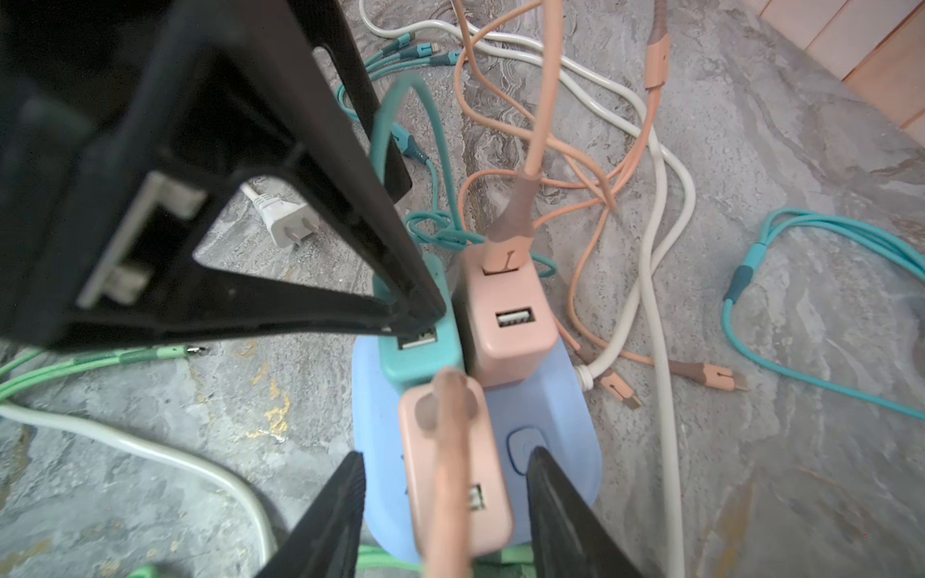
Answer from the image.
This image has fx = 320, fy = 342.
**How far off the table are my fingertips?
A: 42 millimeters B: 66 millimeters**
B

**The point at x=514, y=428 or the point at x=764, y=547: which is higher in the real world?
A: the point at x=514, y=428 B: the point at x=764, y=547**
A

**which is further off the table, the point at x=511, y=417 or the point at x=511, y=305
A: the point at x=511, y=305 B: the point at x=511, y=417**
A

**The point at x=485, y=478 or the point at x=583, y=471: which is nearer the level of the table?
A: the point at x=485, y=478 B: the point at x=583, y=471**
B

